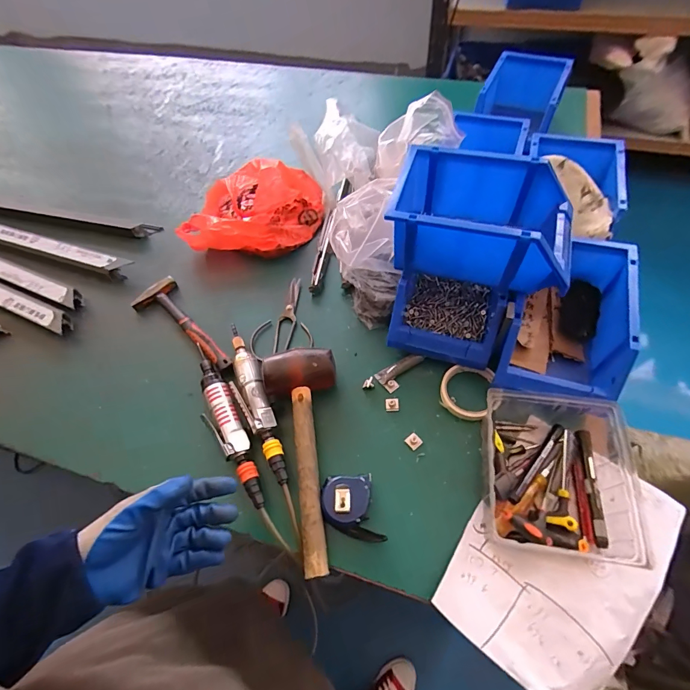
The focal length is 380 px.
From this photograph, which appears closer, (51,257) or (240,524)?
(240,524)

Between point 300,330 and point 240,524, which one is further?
point 300,330

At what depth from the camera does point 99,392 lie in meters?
0.653

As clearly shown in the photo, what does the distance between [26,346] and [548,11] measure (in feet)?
7.310

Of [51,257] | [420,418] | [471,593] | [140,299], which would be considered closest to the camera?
[471,593]

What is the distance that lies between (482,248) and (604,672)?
0.505 meters

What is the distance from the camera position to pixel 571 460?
20.46 inches

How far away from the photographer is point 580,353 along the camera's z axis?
598mm

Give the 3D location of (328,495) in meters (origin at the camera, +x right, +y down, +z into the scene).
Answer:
(-0.022, 0.202, 0.508)

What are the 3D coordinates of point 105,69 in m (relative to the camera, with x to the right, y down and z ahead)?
(-0.776, -0.893, 1.227)

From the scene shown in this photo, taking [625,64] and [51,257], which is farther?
[625,64]

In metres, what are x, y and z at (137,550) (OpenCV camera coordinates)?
(-0.194, 0.192, 0.354)

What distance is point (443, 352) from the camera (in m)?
0.593

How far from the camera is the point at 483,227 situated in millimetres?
467

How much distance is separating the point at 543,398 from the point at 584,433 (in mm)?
91

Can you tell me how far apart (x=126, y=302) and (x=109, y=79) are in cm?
93.8

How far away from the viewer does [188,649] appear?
52.6 cm

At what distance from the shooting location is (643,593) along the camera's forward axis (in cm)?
44.6

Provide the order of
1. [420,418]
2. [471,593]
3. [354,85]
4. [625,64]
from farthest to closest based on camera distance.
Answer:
[625,64], [354,85], [420,418], [471,593]

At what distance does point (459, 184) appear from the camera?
0.579m

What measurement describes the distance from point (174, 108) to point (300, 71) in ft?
1.310

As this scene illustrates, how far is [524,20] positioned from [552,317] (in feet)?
5.558

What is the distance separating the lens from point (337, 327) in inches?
27.11
